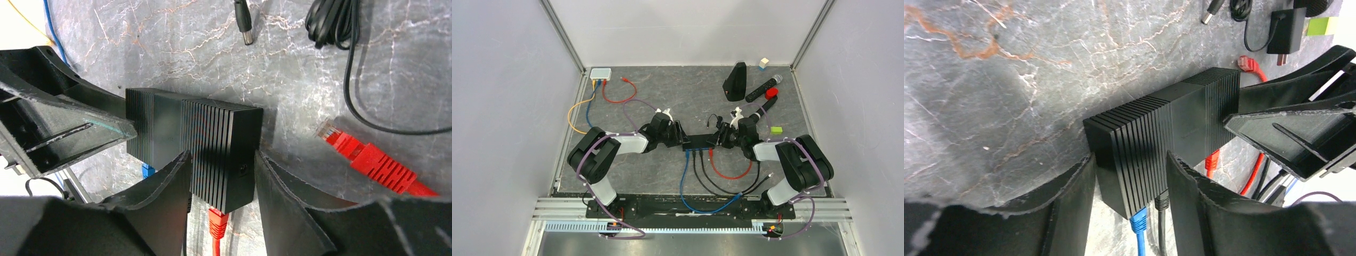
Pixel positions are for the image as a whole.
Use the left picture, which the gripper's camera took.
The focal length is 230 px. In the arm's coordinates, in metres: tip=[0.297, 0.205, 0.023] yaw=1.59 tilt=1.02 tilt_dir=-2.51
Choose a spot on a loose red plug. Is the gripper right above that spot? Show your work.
Loose red plug: at (363, 155)
Where the gripper would land: (223, 155)
Gap right in the picture ~ 0.078 m
Gap up in the picture ~ 0.010 m
Picture right, in the arm's axes = (cos(yaw), sin(yaw)) = (cos(1.59), sin(1.59)) = (-0.019, 1.000)
Picture up, in the arm's axes = (-sin(yaw), cos(yaw)) = (-1.000, -0.019)
Move = gap right * picture right + gap up * picture up = 0.078 * (-0.019, 1.000) + 0.010 * (-1.000, -0.019) = (-0.011, 0.078) m
Target = tip + move = (0.297, 0.205) + (-0.011, 0.078) = (0.286, 0.283) m
Length of the move = sqrt((-0.011)**2 + 0.078**2) = 0.079 m
Lined up (within 0.02 m)? 0.079 >= 0.02, so no
